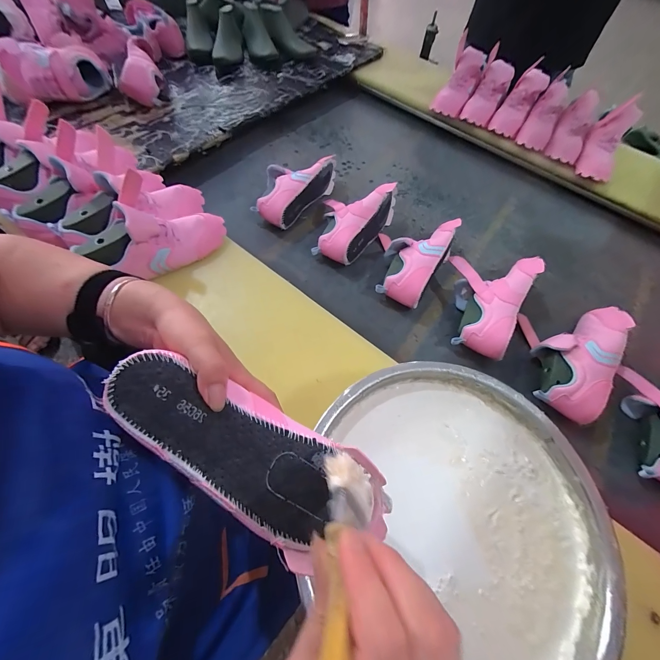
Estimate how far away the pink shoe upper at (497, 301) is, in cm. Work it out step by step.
Opposite edges: (452, 344), (542, 259)
Real size ≈ 24.5 cm
Size in the image = √((542 - 452)² + (344 - 259)²) = 124 px
Focal length ≈ 290 px
Distance from the camera = focal length · real size / size in the image = 290 · 24.5 / 124 = 57.3 cm
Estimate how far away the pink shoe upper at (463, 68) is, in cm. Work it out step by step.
Opposite edges: (467, 29), (431, 110)
Real size ≈ 25.6 cm
Size in the image = √((467 - 431)² + (110 - 29)²) = 89 px
Distance from the camera = focal length · real size / size in the image = 290 · 25.6 / 89 = 83.4 cm
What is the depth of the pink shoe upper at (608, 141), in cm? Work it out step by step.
Opposite edges: (639, 93), (594, 181)
Real size ≈ 25.4 cm
Size in the image = √((639 - 594)² + (181 - 93)²) = 99 px
Distance from the camera = focal length · real size / size in the image = 290 · 25.4 / 99 = 74.4 cm
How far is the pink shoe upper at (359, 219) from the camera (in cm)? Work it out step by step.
Opposite edges: (312, 254), (397, 184)
Real size ≈ 24.8 cm
Size in the image = √((397 - 312)² + (254 - 184)²) = 110 px
Distance from the camera = focal length · real size / size in the image = 290 · 24.8 / 110 = 65.4 cm
